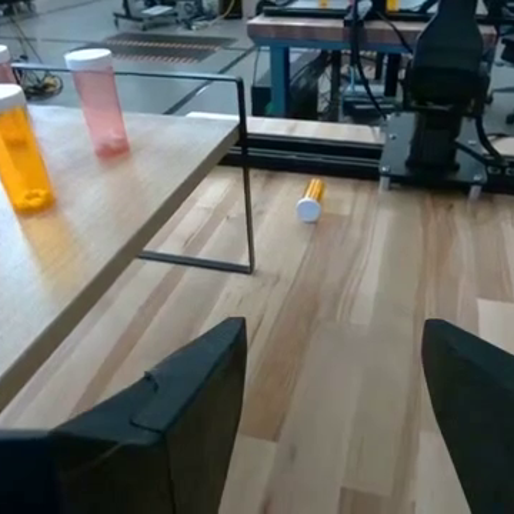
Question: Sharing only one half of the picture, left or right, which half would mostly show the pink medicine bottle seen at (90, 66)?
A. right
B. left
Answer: B.

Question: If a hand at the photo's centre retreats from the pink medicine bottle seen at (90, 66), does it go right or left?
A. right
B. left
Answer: A.

